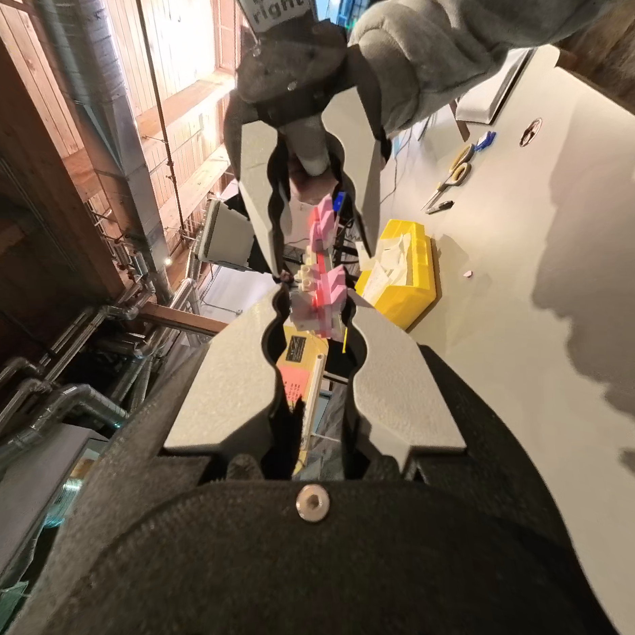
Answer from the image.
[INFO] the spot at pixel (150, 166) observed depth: 148.2 inches
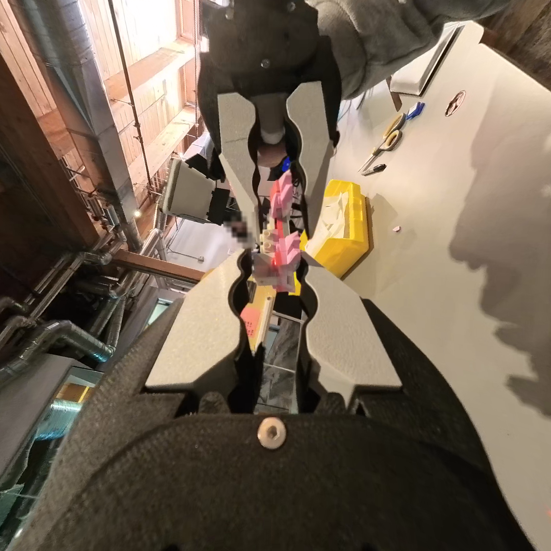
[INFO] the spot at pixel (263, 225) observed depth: 6.2 inches
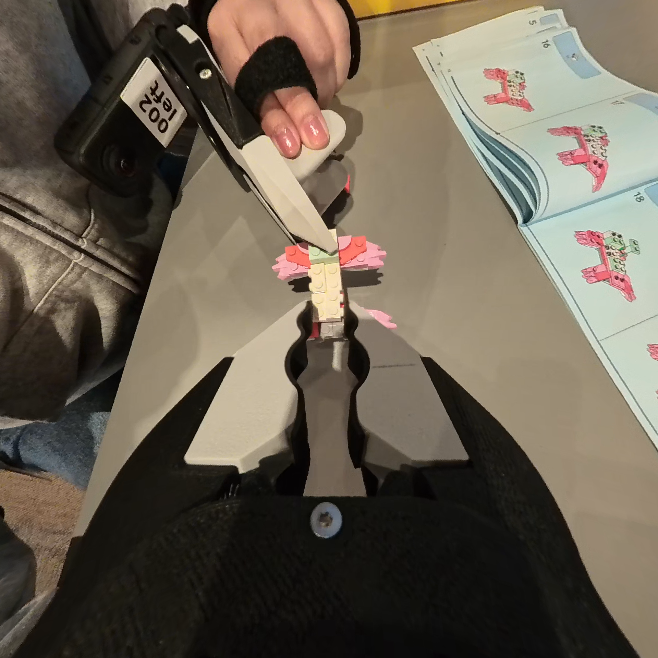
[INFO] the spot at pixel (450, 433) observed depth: 2.8 inches
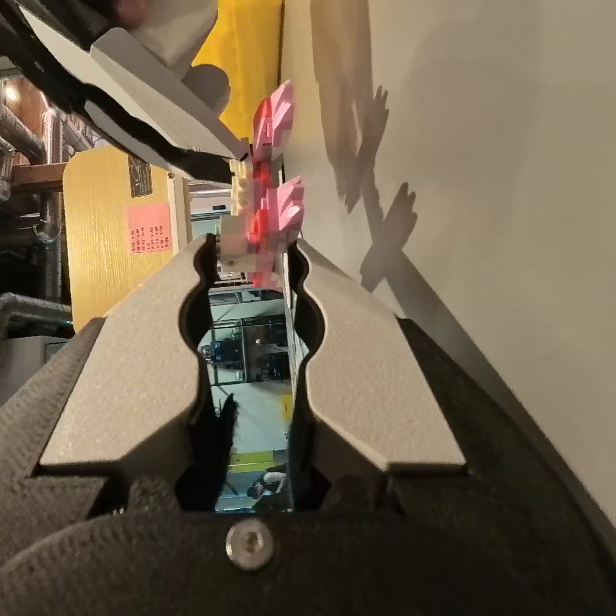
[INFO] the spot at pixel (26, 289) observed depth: 136.4 inches
